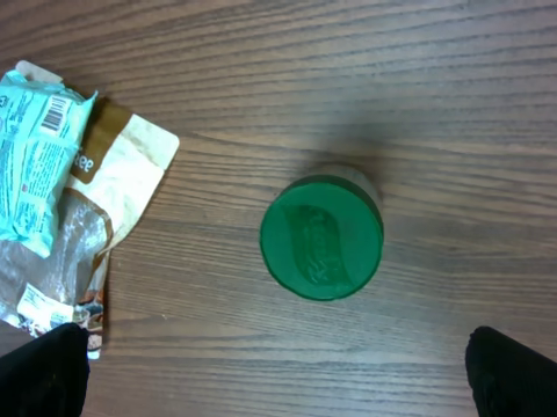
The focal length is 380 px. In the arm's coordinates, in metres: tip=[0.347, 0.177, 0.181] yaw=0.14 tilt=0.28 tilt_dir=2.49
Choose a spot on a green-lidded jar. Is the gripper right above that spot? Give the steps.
Green-lidded jar: at (322, 224)
Going straight down, the gripper lands at: (327, 230)
Error right in the image ≈ -0.004 m
Error up in the image ≈ 0.004 m
Image right, in the arm's axes = (cos(yaw), sin(yaw)) = (cos(0.14), sin(0.14)) = (0.990, 0.140)
Image up, in the arm's axes = (-sin(yaw), cos(yaw)) = (-0.140, 0.990)
Move = error right × image right + error up × image up = -0.004 × (0.990, 0.140) + 0.004 × (-0.140, 0.990) = (-0.005, 0.003) m
Goal = tip + move = (0.347, 0.177) + (-0.005, 0.003) = (0.342, 0.180) m
Distance to move = √((-0.005)² + 0.003²) = 0.006 m
Lined up (within 0.02 m)? 0.006 < 0.02, so yes
